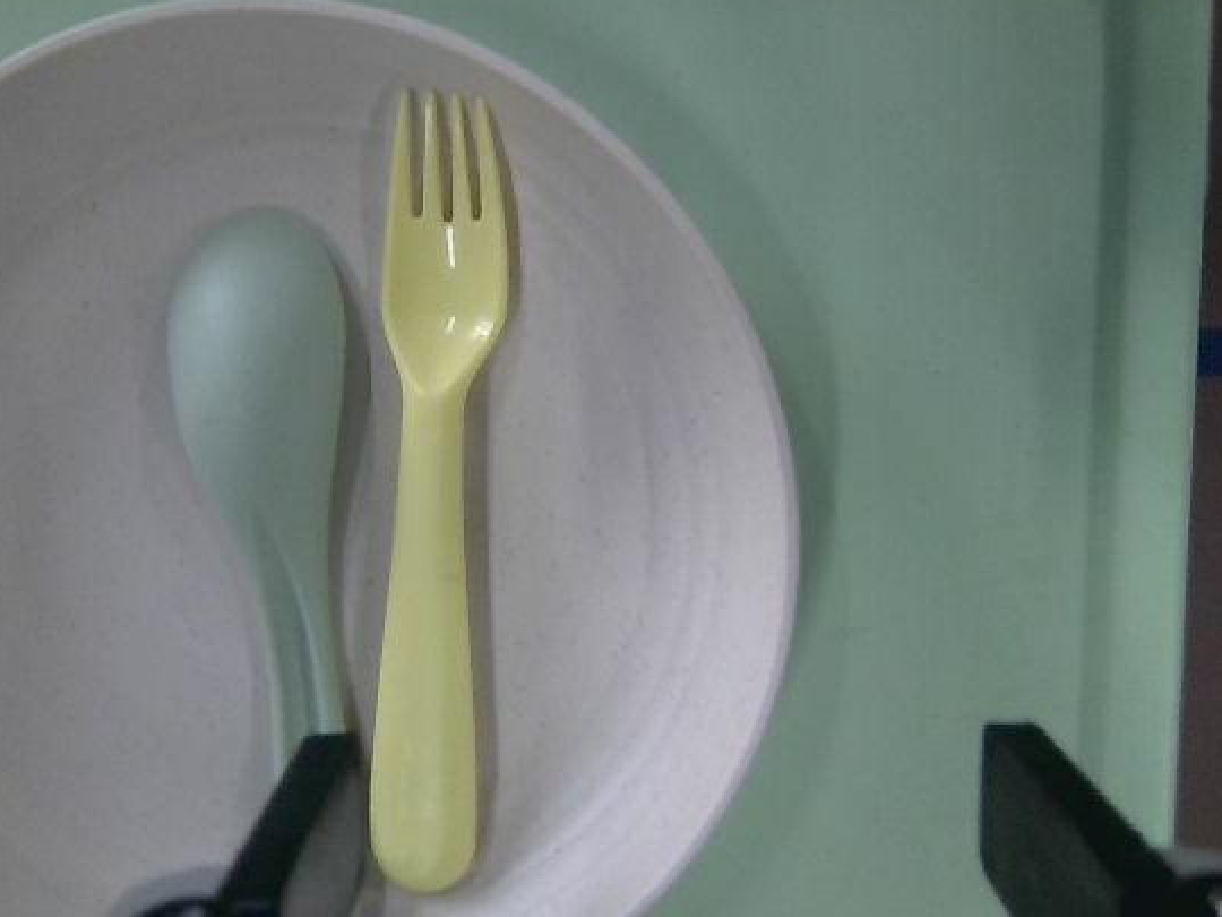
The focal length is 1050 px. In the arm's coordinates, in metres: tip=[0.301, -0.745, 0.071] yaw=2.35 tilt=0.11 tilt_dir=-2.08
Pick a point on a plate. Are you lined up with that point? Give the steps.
Plate: pixel (650, 508)
Going straight down, the gripper lands at: (655, 656)
Gap right in the image ~ 0.000 m
Gap up in the image ~ 0.030 m
Image right, in the arm's axes = (cos(yaw), sin(yaw)) = (cos(2.35), sin(2.35)) = (-0.703, 0.711)
Image up, in the arm's axes = (-sin(yaw), cos(yaw)) = (-0.711, -0.703)
Move = gap right * image right + gap up * image up = 0.000 * (-0.703, 0.711) + 0.030 * (-0.711, -0.703) = (-0.021, -0.021) m
New position = tip + move = (0.301, -0.745) + (-0.021, -0.021) = (0.280, -0.766) m
Length of the move = sqrt((-0.021)**2 + (-0.021)**2) = 0.030 m
Lined up (within 0.02 m)? 0.030 >= 0.02, so no
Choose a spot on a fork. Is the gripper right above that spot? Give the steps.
Fork: pixel (428, 576)
Going straight down, the gripper lands at: (655, 656)
Gap right in the image ~ -0.045 m
Gap up in the image ~ 0.018 m
Image right, in the arm's axes = (cos(yaw), sin(yaw)) = (cos(2.35), sin(2.35)) = (-0.703, 0.711)
Image up, in the arm's axes = (-sin(yaw), cos(yaw)) = (-0.711, -0.703)
Move = gap right * image right + gap up * image up = -0.045 * (-0.703, 0.711) + 0.018 * (-0.711, -0.703) = (0.019, -0.045) m
New position = tip + move = (0.301, -0.745) + (0.019, -0.045) = (0.320, -0.790) m
Length of the move = sqrt(0.019**2 + (-0.045)**2) = 0.049 m
Lined up (within 0.02 m)? 0.049 >= 0.02, so no
